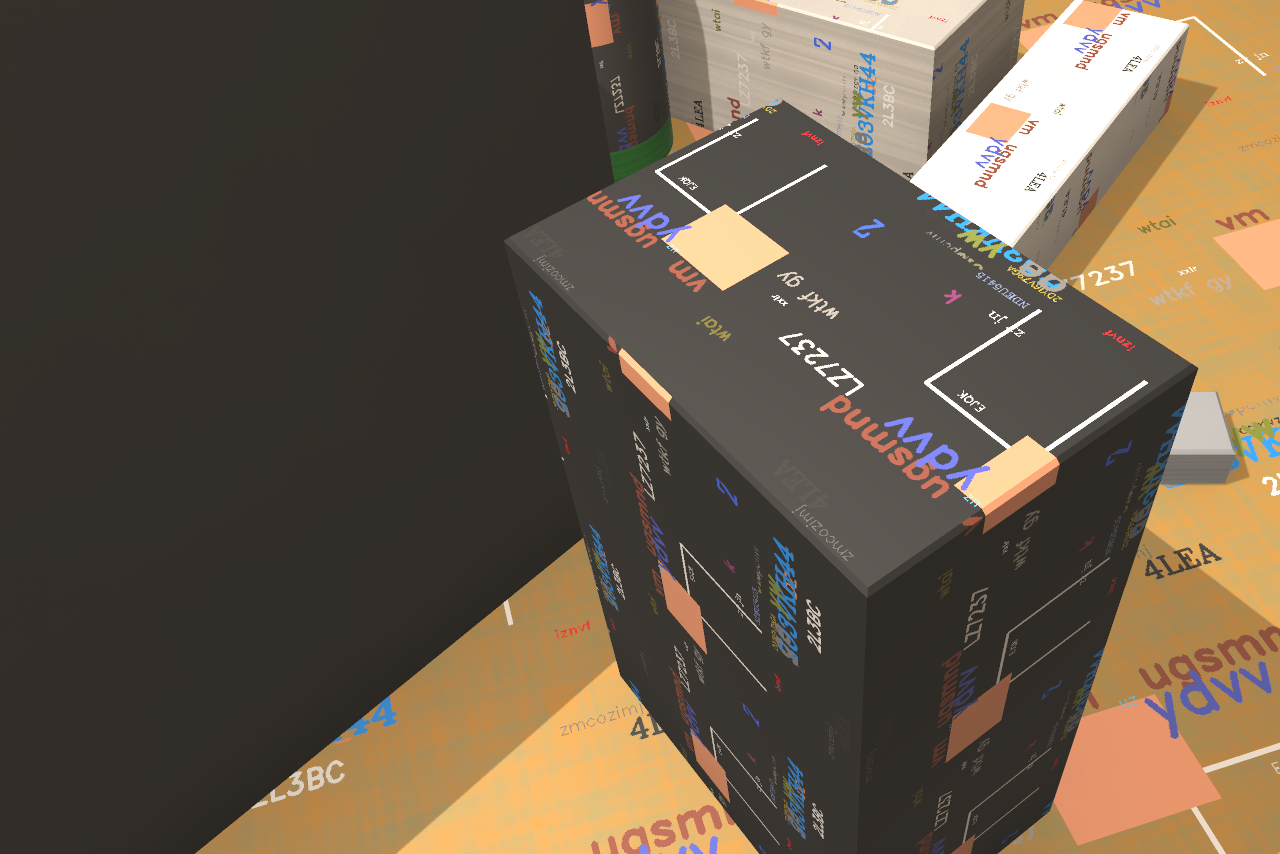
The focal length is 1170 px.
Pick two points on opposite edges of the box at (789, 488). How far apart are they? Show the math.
True size ≈ 13.7 cm
Opposite edges: (524, 317), (1092, 684)
Size in the image = √((1092 - 524)² + (684 - 317)²) = 676 px
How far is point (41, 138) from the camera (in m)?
0.19
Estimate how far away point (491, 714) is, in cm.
32.8
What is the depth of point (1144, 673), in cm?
31.2
